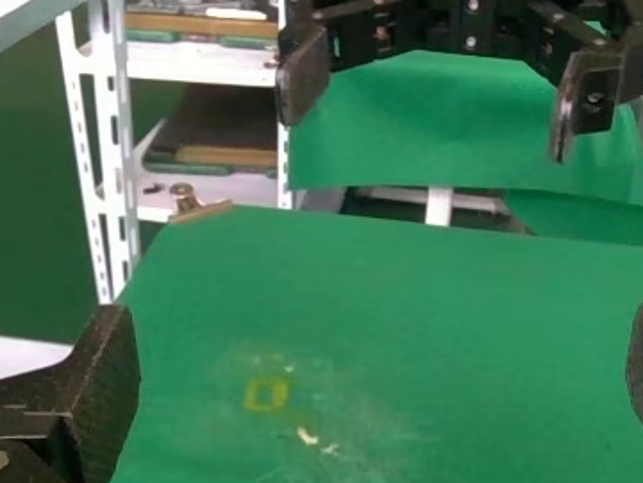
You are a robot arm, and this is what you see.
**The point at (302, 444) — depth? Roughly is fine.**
55 cm or so.

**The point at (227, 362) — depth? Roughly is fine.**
61 cm or so.

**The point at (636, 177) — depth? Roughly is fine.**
132 cm or so.

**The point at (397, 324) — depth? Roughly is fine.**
67 cm or so.

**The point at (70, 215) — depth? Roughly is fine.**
239 cm or so.

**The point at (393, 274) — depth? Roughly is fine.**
74 cm or so.

